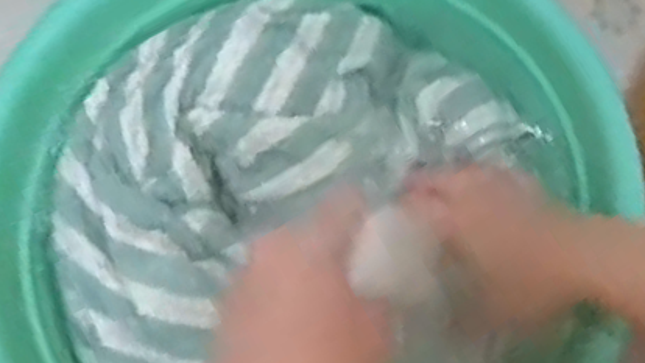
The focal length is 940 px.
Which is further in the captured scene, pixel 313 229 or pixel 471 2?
pixel 471 2

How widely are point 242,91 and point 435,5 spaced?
0.14 m

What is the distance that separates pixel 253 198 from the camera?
60.6 cm

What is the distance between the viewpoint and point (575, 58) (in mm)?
556

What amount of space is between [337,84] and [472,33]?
0.324ft

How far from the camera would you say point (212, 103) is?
0.59 metres

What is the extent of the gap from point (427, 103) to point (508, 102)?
0.06 meters

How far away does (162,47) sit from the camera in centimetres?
61.3

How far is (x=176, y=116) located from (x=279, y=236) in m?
0.20

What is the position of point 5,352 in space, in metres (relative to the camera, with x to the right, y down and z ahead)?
(-0.168, 0.090, 0.542)

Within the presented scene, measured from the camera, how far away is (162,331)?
551 mm

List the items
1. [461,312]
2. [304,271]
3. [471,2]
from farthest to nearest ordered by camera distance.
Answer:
[471,2], [461,312], [304,271]

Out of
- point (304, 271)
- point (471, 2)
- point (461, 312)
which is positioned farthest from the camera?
point (471, 2)

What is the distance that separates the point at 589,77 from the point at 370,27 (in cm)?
15.4

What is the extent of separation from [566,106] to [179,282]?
256 millimetres

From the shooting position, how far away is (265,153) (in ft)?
1.92

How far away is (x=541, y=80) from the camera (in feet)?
1.93

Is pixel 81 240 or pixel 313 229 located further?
pixel 81 240

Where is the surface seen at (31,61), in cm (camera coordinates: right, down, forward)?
(-17.3, -7.4, 58.7)

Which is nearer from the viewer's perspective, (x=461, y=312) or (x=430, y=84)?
(x=461, y=312)

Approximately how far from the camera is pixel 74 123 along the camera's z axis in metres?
0.60

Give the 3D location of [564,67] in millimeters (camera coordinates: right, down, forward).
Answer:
(149, -70, 562)

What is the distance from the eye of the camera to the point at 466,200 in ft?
1.72
